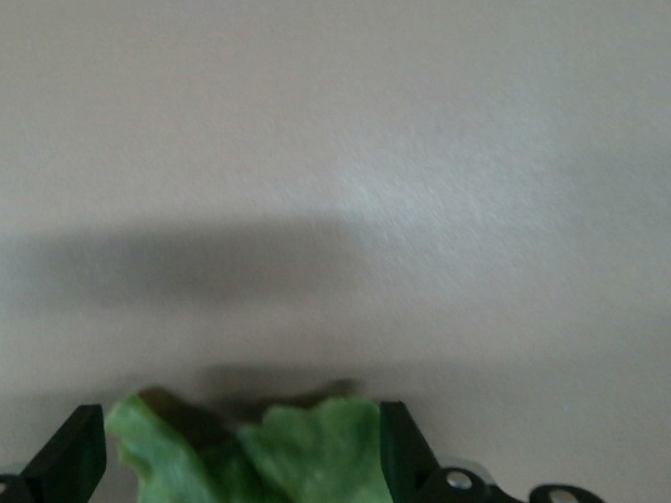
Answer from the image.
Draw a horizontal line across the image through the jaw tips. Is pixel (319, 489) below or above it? Below
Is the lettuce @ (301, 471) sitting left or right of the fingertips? Right
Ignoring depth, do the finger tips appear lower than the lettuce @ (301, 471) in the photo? No
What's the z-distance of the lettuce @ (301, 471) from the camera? 16.9 cm
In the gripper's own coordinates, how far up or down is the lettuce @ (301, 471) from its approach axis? Down by 2.3 cm
